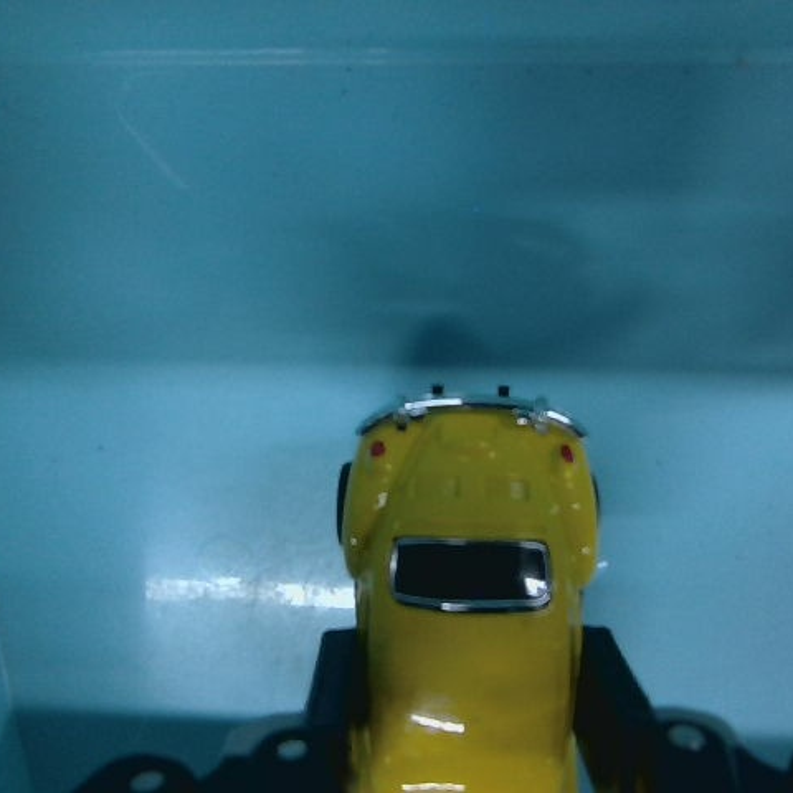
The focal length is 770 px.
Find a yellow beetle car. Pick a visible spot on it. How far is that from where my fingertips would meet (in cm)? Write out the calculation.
Where the fingertips would meet: at (464, 673), depth: about 16.0 cm
Yellow beetle car: at (468, 499), depth: about 12.5 cm
Ahead = object depth - fingertip depth = 12.5 - 16.0 = -3.5 cm
Right of the fingertips: about -0.2 cm
Down from the fingertips: about -4.1 cm
Straight-line distance = sqrt(ahead^2 + right^2 + down^2) = sqrt((-3.5)^2 + (-0.2)^2 + (-4.1)^2) = 5.4 cm
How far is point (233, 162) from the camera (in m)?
0.156
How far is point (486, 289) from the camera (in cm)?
16.3
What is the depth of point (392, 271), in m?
0.162
